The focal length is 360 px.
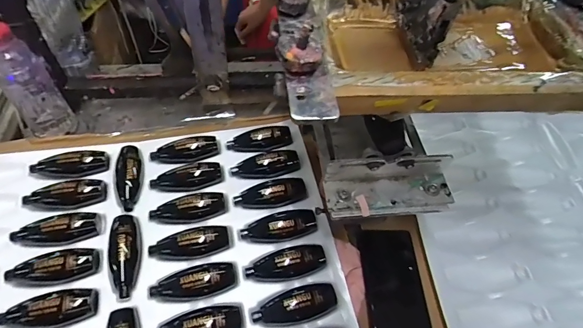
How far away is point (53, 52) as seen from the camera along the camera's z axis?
559 mm

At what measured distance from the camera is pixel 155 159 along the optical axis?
55.8 centimetres

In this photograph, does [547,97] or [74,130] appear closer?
[547,97]

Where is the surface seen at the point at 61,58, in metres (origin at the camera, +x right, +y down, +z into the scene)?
(-0.376, -0.173, 0.576)

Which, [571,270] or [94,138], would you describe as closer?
[571,270]

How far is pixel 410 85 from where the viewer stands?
264mm

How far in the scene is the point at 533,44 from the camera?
0.340 metres

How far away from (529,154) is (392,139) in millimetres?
370

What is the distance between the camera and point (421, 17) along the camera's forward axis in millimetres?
283

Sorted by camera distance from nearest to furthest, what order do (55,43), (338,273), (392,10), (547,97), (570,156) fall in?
(547,97), (392,10), (338,273), (55,43), (570,156)

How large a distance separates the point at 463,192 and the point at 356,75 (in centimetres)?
39.5

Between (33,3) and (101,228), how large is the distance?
338mm

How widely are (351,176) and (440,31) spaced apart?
0.176m

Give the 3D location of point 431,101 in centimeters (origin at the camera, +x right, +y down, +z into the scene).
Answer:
(10.3, -4.7, 26.5)

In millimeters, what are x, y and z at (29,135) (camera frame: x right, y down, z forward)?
(-428, -47, 583)

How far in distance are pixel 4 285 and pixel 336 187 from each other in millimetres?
413

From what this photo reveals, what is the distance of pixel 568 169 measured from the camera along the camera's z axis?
60.8 cm

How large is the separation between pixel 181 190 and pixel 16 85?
270 mm

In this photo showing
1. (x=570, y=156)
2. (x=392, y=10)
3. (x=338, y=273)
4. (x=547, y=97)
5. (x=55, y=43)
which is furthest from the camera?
(x=570, y=156)

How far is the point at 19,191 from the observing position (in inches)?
19.81

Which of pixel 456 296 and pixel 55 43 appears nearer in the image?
pixel 456 296

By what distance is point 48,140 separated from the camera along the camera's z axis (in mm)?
576

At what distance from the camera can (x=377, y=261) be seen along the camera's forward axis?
2.532ft
